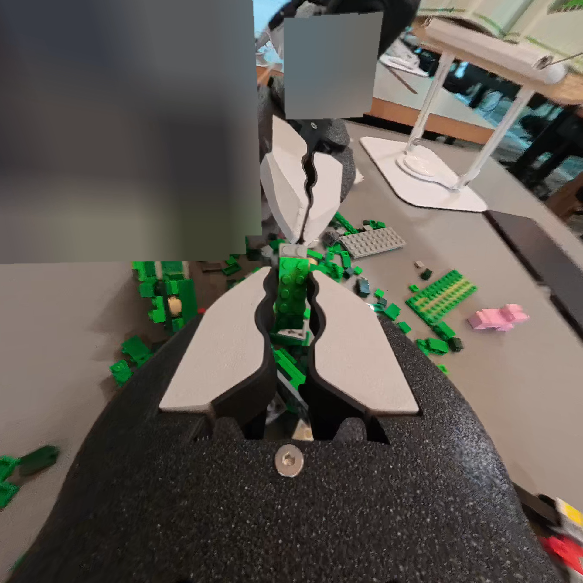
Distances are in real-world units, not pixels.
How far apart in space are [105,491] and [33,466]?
116 millimetres

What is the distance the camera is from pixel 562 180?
93.79 inches

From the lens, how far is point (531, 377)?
21.8cm

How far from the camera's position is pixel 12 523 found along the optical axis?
4.27 inches

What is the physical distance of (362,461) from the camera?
0.161 feet

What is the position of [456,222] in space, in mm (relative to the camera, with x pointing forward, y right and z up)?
(359, 242, 101)

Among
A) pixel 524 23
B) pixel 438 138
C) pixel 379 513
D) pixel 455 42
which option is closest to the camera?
pixel 379 513

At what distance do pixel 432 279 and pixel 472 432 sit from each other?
24.6 centimetres

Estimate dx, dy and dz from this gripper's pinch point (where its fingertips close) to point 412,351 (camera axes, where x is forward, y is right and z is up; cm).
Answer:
(-6.4, 3.9, -2.9)

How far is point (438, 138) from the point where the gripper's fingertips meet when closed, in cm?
67.3

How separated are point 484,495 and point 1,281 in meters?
0.277

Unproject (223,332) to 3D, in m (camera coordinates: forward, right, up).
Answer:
(0.086, -0.024, -0.014)

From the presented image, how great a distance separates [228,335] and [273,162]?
110mm

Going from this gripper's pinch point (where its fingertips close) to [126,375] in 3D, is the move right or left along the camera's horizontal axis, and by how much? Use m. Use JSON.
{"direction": "left", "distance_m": 0.097}

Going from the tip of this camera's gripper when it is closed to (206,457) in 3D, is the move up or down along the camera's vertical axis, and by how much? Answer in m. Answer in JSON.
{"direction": "down", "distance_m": 0.043}

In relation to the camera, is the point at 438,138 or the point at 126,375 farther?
the point at 438,138

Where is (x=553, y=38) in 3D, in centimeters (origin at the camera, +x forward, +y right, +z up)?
(25.2, 26.9, 26.0)

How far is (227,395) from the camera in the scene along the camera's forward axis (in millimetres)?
65

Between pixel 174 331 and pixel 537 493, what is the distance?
10.23 inches

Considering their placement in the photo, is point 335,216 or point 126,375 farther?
point 335,216

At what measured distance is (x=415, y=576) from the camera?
0.120 ft

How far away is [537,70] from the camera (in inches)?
10.01

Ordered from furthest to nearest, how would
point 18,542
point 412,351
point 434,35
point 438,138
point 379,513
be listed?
point 438,138 > point 434,35 > point 18,542 > point 412,351 > point 379,513

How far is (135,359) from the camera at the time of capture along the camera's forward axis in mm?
153

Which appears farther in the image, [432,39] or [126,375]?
[432,39]

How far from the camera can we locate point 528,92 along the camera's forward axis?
0.967ft

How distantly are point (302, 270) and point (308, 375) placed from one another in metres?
0.070
